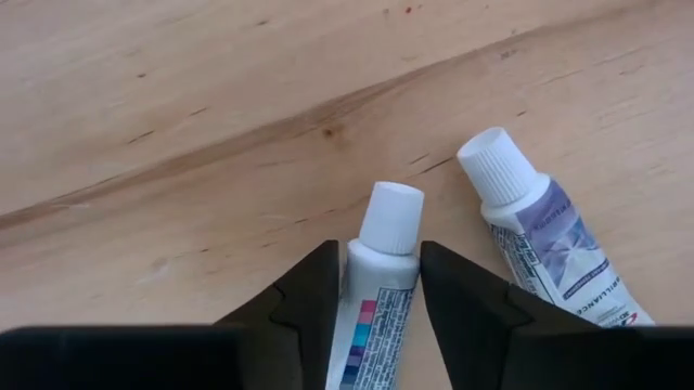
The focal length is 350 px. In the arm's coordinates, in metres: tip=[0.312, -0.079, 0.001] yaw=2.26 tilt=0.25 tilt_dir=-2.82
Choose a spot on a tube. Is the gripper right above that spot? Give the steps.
Tube: pixel (373, 284)
Spot straight below the gripper: (382, 259)
Error right in the image ≈ -0.005 m
Error up in the image ≈ -0.003 m
Image right, in the arm's axes = (cos(yaw), sin(yaw)) = (cos(2.26), sin(2.26)) = (-0.636, 0.772)
Image up, in the arm's axes = (-sin(yaw), cos(yaw)) = (-0.772, -0.636)
Move = error right * image right + error up * image up = -0.005 * (-0.636, 0.772) + (-0.003) * (-0.772, -0.636) = (0.005, -0.002) m
New position = tip + move = (0.312, -0.079) + (0.005, -0.002) = (0.317, -0.081) m
Length of the move = sqrt(0.005^2 + (-0.002)^2) = 0.005 m
Lined up (within 0.02 m)? 0.005 < 0.02, so yes
